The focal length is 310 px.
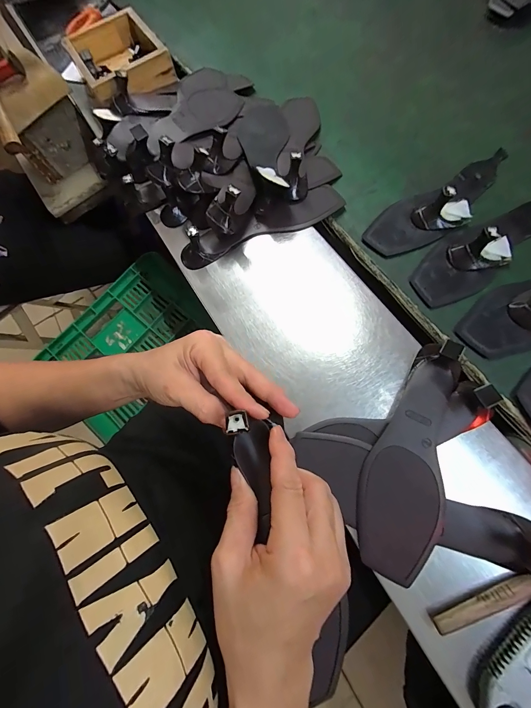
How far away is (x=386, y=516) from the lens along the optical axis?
0.316m

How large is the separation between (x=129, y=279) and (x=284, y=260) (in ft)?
1.513

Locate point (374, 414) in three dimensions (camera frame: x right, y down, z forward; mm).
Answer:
(125, 70, 353)

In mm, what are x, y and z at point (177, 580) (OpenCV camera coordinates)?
(-59, 153, 207)

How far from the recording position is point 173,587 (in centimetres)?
20.0

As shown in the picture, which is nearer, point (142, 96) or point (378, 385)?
point (378, 385)

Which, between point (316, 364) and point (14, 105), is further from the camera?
point (14, 105)

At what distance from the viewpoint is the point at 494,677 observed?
10.30 inches

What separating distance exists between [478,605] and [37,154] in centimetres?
104.2

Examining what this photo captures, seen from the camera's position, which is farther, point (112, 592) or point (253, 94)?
point (253, 94)

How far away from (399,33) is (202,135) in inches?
18.89

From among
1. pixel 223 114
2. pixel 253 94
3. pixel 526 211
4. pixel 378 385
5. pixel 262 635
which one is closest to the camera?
pixel 262 635

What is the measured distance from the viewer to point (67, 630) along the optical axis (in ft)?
0.521

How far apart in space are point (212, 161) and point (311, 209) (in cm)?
15.9

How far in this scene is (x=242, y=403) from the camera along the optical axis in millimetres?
223

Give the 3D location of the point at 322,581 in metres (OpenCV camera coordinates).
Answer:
(0.031, 0.126, 0.169)

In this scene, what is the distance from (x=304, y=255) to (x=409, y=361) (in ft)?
0.669

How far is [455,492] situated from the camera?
1.041 ft

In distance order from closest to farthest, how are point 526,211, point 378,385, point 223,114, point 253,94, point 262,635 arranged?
1. point 262,635
2. point 378,385
3. point 526,211
4. point 223,114
5. point 253,94

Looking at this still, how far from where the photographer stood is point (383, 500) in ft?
1.054

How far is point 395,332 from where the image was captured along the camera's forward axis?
38.7 cm

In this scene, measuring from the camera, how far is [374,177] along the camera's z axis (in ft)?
1.631

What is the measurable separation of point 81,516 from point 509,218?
60.0cm
